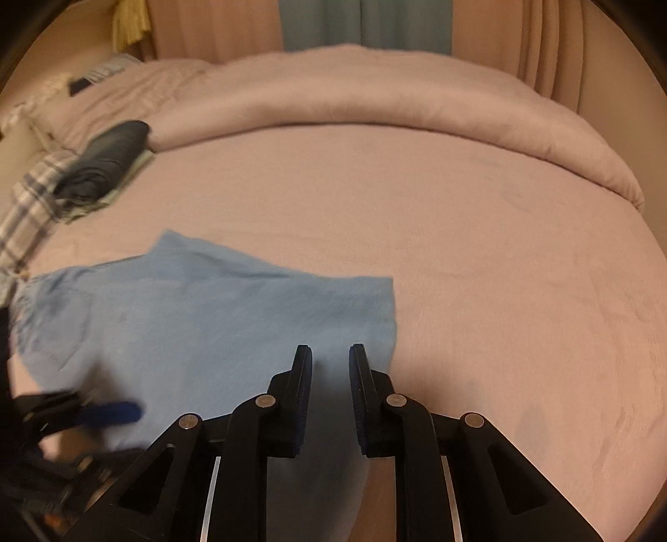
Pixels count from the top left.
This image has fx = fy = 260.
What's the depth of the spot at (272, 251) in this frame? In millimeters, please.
211 mm
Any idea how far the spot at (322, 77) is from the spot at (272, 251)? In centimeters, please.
37.6 cm
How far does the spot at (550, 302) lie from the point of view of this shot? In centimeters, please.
15.8 cm
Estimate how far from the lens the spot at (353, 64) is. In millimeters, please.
479 mm
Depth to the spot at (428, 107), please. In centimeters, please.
31.2 cm
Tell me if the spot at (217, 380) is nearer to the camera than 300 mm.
yes
